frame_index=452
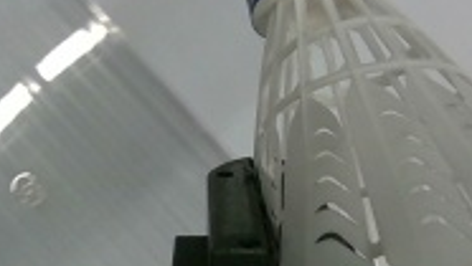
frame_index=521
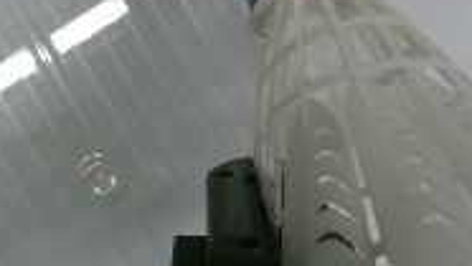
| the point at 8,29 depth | 7 inches. |
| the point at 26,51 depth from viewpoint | 7 inches. |
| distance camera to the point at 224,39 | 8 inches. |
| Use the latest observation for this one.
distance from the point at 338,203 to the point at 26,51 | 6 inches. |
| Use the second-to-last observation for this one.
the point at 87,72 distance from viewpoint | 11 inches. |
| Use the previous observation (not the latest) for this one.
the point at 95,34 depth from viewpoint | 11 inches. |
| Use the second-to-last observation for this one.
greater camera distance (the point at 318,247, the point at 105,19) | The point at 105,19. |
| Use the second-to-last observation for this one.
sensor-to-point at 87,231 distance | 10 inches. |
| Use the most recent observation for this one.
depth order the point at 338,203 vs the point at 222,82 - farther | The point at 222,82. |
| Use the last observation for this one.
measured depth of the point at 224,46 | 8 inches. |
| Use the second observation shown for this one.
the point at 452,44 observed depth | 8 inches. |
